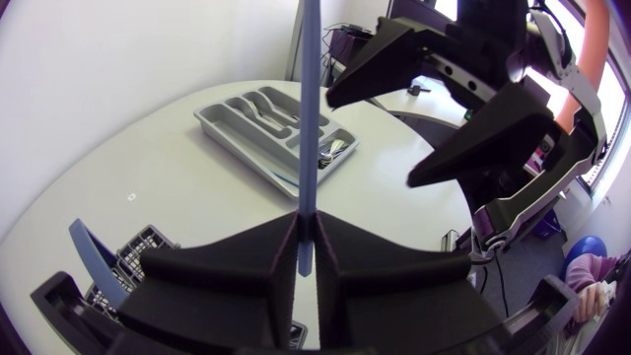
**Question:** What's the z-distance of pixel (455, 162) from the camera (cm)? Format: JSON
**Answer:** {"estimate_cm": 7.6}

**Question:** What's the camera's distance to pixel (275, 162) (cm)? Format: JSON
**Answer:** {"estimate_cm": 51.1}

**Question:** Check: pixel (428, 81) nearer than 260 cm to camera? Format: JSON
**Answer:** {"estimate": true}

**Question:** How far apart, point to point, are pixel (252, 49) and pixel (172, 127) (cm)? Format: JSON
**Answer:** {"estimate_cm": 57.1}

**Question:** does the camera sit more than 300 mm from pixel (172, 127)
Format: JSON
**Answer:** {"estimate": true}

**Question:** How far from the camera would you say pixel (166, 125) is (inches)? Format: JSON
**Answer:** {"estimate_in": 21.4}

